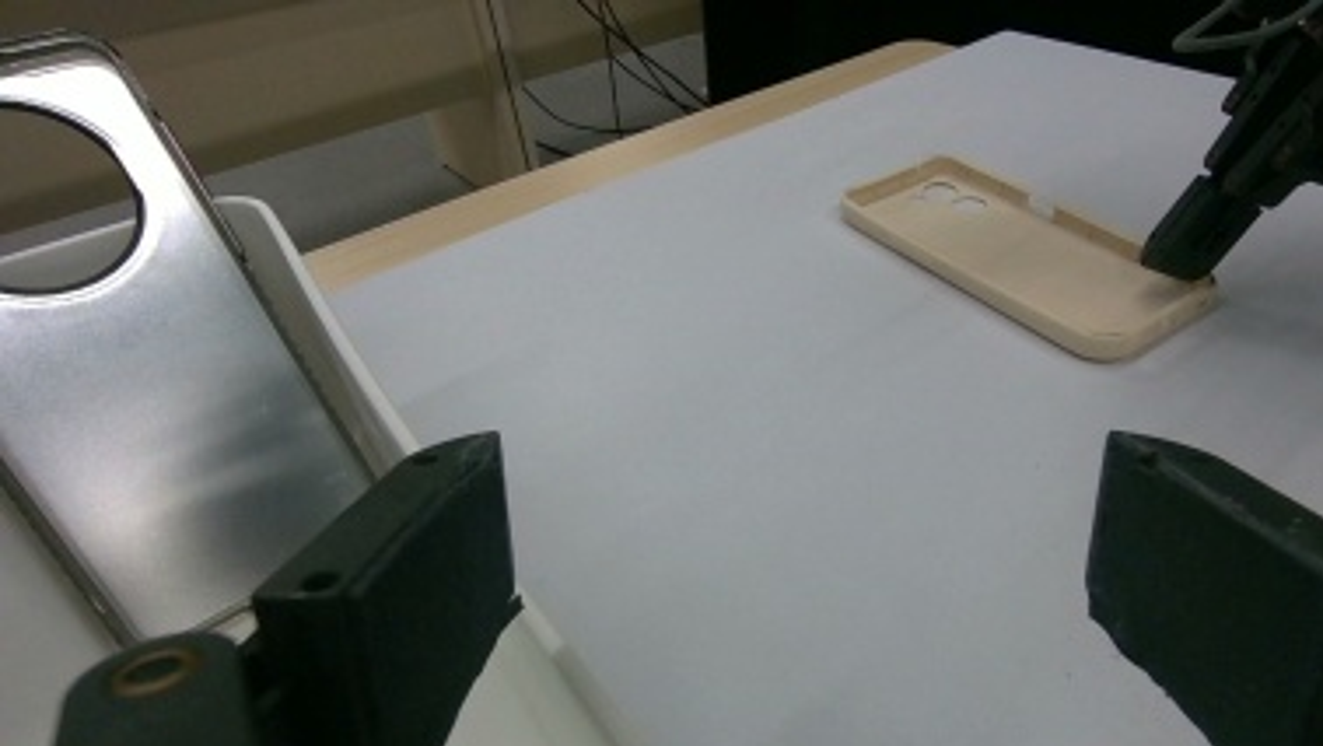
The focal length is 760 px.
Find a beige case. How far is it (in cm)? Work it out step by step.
Pixel: (1020, 257)
Endpoints: (864, 186), (1178, 331)
Size in pixels = sqrt((1178 - 864)^2 + (331 - 186)^2) = 346 px
Actual size ≈ 17.3 cm
Distance = focal length * actual size / size in pixels = 760 * 17.3 / 346 = 38.0 cm
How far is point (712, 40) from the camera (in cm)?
148.8
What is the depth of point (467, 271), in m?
0.379
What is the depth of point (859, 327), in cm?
32.6
